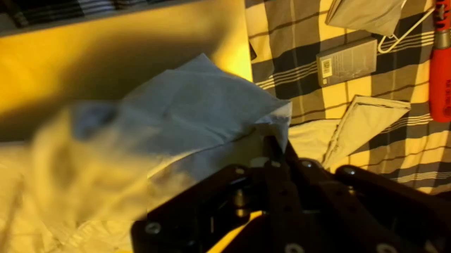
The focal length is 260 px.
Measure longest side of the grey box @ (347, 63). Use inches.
Roughly 7.1 inches.
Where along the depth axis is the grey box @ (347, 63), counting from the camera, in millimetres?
Looks like 787 millimetres.
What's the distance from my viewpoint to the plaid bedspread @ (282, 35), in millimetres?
It's roughly 725 millimetres from the lens.
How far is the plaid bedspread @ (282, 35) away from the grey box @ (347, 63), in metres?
Estimated: 0.230 metres.
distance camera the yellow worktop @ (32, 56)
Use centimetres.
Close to 28.8 centimetres.
